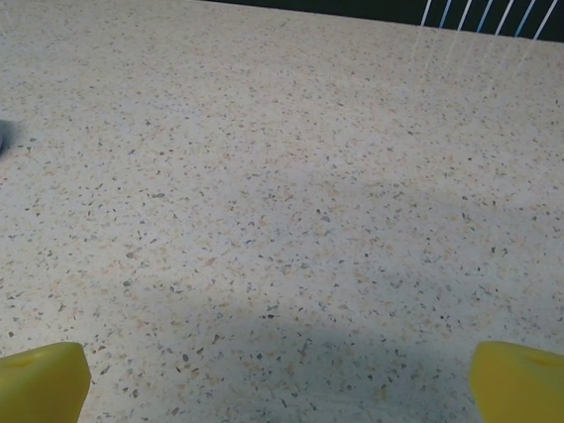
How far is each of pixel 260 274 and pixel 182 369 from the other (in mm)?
59

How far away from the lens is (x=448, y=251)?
0.217 m

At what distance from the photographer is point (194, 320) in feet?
0.601

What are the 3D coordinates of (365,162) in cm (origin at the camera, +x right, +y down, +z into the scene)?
(5.5, -3.2, 26.1)

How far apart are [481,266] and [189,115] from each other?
0.714ft

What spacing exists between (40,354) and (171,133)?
21.2cm

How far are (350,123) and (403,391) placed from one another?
0.189 m

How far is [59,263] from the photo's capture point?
0.656 ft

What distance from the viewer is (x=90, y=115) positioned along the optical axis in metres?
0.283

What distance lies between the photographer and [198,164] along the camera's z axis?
25.4cm

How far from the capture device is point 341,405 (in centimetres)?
16.2

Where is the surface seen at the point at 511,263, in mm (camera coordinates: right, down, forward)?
(126, 28, 214)

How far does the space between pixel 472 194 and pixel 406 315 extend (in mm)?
102

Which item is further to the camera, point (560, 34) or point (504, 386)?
point (560, 34)

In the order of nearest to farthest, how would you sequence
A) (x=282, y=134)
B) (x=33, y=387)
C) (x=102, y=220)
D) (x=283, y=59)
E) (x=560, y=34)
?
(x=33, y=387) < (x=102, y=220) < (x=282, y=134) < (x=283, y=59) < (x=560, y=34)

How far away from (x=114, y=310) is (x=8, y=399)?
12.3 centimetres

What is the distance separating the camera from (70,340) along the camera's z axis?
173mm

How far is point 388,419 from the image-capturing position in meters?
0.159

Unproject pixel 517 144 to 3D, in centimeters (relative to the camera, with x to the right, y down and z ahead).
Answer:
(17.0, -4.8, 28.2)

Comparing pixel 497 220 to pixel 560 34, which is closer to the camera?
pixel 497 220

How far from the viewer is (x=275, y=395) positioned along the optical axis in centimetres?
16.3

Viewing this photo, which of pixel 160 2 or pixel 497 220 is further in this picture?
pixel 160 2

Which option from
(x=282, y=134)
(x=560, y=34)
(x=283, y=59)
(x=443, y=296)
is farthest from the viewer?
(x=560, y=34)
